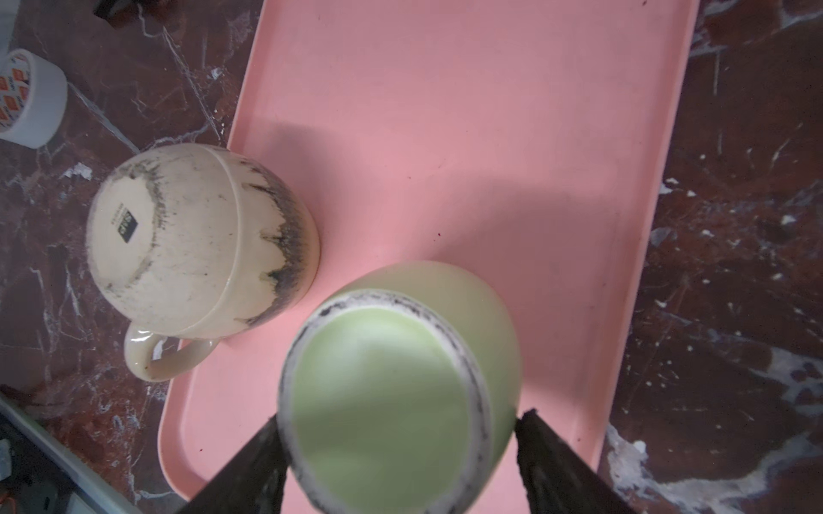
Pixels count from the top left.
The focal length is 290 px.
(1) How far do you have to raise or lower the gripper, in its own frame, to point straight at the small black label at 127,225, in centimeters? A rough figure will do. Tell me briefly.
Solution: Move 4 cm up.
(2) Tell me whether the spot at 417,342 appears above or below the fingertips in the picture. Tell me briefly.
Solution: In the picture, the spot at 417,342 is above the fingertips.
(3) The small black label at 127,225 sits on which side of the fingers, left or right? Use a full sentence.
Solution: Aligning the TCP with the small black label at 127,225 requires a shift to the left.
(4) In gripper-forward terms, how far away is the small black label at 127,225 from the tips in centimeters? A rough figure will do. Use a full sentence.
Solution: The approach depth from the fingertips to the small black label at 127,225 is about 6 cm.
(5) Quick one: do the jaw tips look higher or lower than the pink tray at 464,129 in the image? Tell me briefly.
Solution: The jaw tips are lower in the image.
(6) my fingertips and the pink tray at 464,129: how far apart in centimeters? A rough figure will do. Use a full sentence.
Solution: From the end effector fingertips to the pink tray at 464,129 it is 15 cm.
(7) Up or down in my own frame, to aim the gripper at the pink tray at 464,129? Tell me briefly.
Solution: It's up in the gripper's frame.
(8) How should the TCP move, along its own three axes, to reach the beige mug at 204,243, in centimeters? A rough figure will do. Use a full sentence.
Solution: Move 8 cm to the left, 4 cm up and 5 cm forward.
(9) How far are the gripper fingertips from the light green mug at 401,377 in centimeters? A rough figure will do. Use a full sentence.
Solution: The gap between the jaw tips and the light green mug at 401,377 is about 3 cm.
